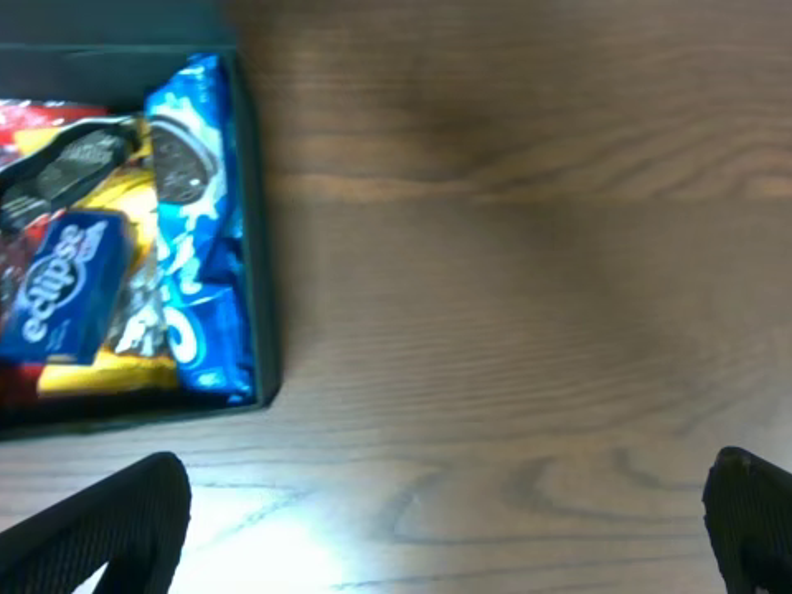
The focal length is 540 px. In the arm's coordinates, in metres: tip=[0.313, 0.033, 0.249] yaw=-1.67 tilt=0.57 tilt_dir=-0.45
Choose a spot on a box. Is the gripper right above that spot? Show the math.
Box: at (86, 51)
Going straight down, the gripper lands at: (357, 387)
Error right in the picture: about -0.136 m
Error up in the picture: about 0.162 m
Picture right, in the arm's axes = (cos(yaw), sin(yaw)) = (cos(-1.67), sin(-1.67)) = (-0.099, -0.995)
Picture up, in the arm's axes = (-sin(yaw), cos(yaw)) = (0.995, -0.099)
Move = error right * picture right + error up * picture up = -0.136 * (-0.099, -0.995) + 0.162 * (0.995, -0.099) = (0.175, 0.119) m
New position = tip + move = (0.313, 0.033) + (0.175, 0.119) = (0.488, 0.152) m
Distance to move = sqrt(0.175^2 + 0.119^2) = 0.212 m
Lined up (within 0.02 m)? 0.212 >= 0.02, so no
